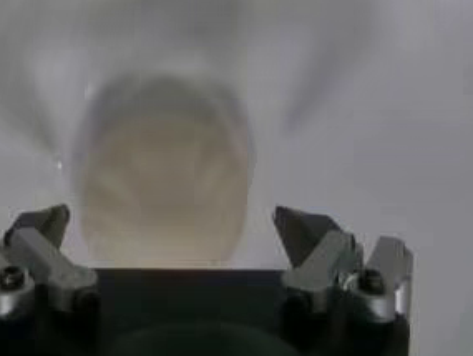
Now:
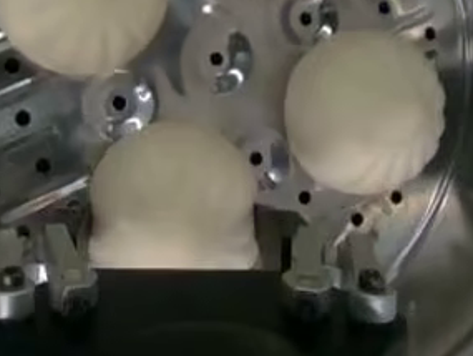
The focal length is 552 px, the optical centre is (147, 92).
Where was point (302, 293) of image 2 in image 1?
on the gripper
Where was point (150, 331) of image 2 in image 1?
on the gripper
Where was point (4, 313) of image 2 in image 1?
on the gripper
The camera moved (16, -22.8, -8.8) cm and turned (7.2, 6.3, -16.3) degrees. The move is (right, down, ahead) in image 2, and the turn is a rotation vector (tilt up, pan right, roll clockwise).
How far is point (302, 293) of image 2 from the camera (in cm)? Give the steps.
In image 1: it moves with the camera, so can't triangulate
Depth ≈ 14.7 cm
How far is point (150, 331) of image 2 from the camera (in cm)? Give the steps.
In image 1: it moves with the camera, so can't triangulate
Depth ≈ 13.8 cm
